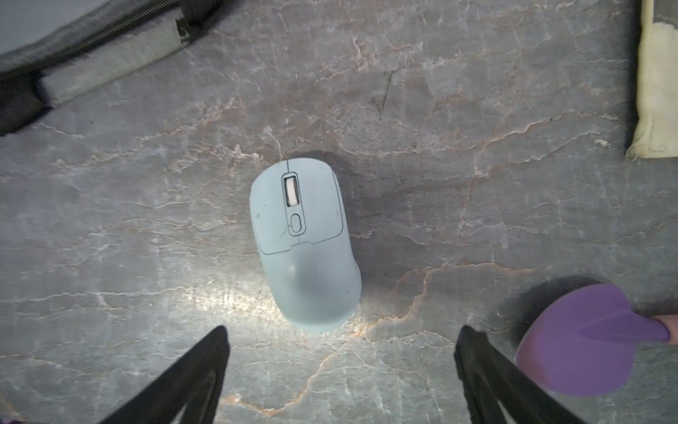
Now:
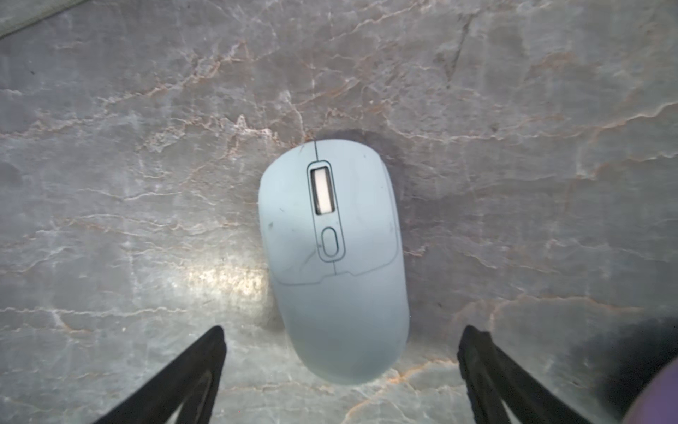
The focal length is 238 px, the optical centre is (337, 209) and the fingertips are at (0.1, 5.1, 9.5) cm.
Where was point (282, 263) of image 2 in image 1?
[265, 240]
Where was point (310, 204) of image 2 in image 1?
[283, 200]
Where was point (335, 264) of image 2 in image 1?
[299, 237]
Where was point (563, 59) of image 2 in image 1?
[457, 97]
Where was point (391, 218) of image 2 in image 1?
[337, 206]
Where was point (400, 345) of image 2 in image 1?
[353, 297]
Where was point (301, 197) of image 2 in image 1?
[277, 196]
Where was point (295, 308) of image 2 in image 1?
[275, 271]
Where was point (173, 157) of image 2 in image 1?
[189, 175]
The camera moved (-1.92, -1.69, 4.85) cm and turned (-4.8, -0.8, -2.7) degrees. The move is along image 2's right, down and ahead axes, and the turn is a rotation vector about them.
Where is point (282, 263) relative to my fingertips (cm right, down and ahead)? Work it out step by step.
In image 1: (265, 240)
Lens distortion: small
Without the rotation = (265, 240) rotated by (4.8, 0.8, 2.7) degrees = (268, 217)
Shift in y = 217 − 263 = -46 px
Pixels from centre = 217 − 209 = 8 px
Depth = (focal length × move down − pixels from centre × move ahead) ÷ shift = (238 × (-1.69) − 8 × 4.85) ÷ (-46) = (-402.22 − 38.8) ÷ (-46) = -441.02 ÷ (-46) = 9.6 cm
Right of the camera ≈ -2.2 cm
Down from the camera ≈ 2.0 cm
Offset = (right, down, depth) − fingertips = (-2.2, 2.0, 9.6) − (0.1, 5.1, 9.5) = (-2.3, -3.1, 0.1) cm
Between the fingers? no
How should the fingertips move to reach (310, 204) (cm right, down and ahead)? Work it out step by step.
In image 1: (283, 200)
Lens distortion: small
Without the rotation = (283, 200) rotated by (4.8, 0.8, 2.7) degrees = (287, 178)
Shift in y = 178 − 204 = -26 px
Pixels from centre = 178 − 209 = -31 px
Depth = (focal length × move down − pixels from centre × move ahead) ÷ shift = (238 × (-1.69) − (-31) × 4.85) ÷ (-26) = (-402.22 − (-150.35)) ÷ (-26) = -251.87 ÷ (-26) = 9.7 cm
Right of the camera = (x − centre x) × depth ÷ focal length = (310 − 337) × 9.7 ÷ 238 = -1.1 cm
Down from the camera = (y − centre y) × depth ÷ focal length = (204 − 209) × 9.7 ÷ 238 = -0.2 cm
Offset = (right, down, depth) − fingertips = (-1.1, -0.2, 9.7) − (0.1, 5.1, 9.5) = (-1.2, -5.3, 0.2) cm
Between the fingers? no
